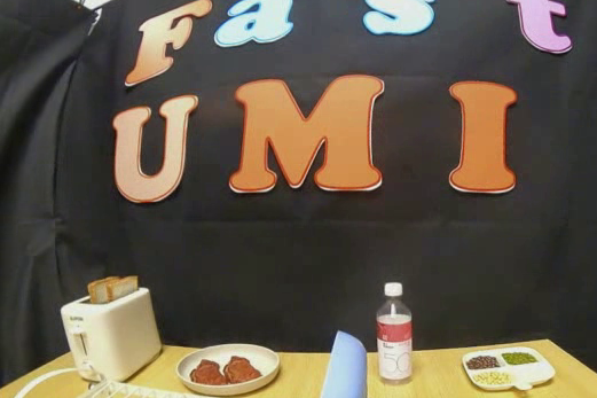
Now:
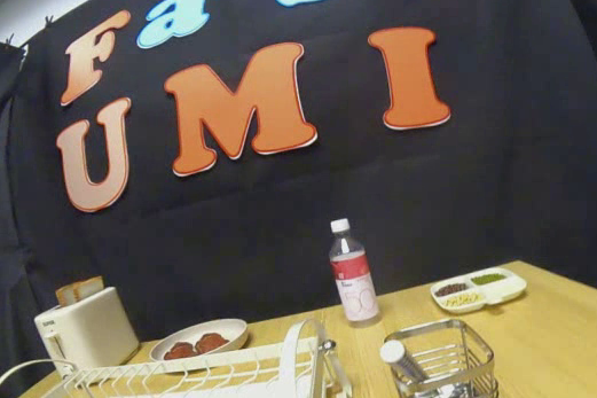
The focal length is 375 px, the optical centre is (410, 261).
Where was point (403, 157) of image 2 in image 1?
[461, 220]
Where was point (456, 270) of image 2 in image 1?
[488, 339]
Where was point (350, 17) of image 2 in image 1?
[435, 59]
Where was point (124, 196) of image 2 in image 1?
[173, 196]
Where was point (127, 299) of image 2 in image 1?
[158, 301]
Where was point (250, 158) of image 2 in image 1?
[310, 190]
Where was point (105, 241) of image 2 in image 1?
[145, 234]
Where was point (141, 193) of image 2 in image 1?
[192, 197]
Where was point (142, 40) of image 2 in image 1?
[220, 36]
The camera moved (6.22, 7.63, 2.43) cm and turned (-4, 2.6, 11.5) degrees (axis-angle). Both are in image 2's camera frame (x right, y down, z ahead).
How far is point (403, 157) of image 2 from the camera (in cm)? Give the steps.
In image 1: (461, 220)
Lens distortion: too large to triangulate
Estimated depth ≈ 79.6 cm
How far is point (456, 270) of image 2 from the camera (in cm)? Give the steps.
In image 1: (488, 339)
Lens distortion: too large to triangulate
Estimated depth ≈ 85.3 cm
